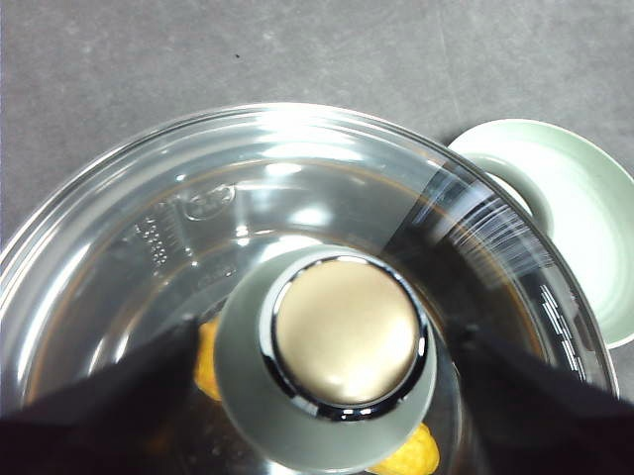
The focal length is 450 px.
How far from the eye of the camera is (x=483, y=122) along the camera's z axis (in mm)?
410

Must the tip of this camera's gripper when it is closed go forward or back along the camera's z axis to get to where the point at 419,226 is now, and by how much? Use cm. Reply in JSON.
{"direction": "forward", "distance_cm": 8.0}

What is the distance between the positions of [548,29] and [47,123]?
1.579 feet

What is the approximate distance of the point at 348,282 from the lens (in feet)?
0.391

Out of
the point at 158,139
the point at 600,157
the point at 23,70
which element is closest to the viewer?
the point at 158,139

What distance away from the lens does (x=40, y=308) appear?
0.555 feet

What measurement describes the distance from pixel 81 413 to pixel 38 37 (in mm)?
395

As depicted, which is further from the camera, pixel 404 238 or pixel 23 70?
pixel 23 70

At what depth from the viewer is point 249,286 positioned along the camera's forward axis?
0.132 metres

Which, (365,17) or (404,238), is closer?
(404,238)

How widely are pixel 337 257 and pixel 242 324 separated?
0.106 feet

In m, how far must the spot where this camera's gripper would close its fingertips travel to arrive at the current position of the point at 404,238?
0.096

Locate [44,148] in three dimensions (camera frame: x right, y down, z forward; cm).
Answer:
(-20.3, -6.5, 32.8)

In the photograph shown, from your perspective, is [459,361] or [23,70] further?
[23,70]

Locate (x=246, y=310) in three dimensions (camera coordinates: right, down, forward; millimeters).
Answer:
(-22, 20, 126)

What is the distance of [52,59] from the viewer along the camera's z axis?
35.9cm

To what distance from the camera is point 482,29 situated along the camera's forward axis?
45.7 centimetres

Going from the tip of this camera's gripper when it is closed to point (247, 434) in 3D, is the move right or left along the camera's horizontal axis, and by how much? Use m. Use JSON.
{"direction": "left", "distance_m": 0.020}

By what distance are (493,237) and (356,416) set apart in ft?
0.392

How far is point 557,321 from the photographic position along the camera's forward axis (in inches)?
7.27

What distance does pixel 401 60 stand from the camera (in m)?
0.421

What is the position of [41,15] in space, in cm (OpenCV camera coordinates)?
(-23.7, -18.7, 37.6)

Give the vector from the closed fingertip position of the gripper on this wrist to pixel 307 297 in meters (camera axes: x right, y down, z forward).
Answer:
(-0.004, -0.012, -0.017)

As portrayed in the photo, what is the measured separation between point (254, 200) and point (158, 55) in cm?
23.3

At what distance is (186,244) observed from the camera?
0.215 metres

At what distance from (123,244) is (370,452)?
135 mm

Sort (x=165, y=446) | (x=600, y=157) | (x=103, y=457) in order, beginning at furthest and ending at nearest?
(x=600, y=157) → (x=165, y=446) → (x=103, y=457)
